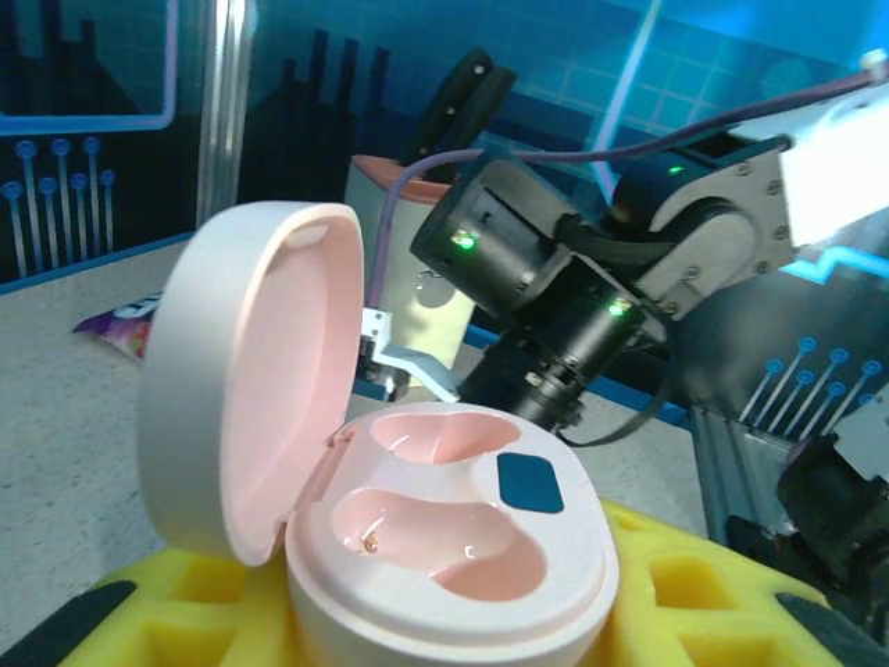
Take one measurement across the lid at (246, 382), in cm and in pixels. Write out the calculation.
Physical size ≈ 3.8 cm
Opposite edges: (218, 555), (277, 202)
Apparent size = √((277 - 218)² + (555 - 202)²) = 358 px
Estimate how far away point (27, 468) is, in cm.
36.3
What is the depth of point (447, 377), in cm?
31.4
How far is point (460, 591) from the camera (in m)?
0.06
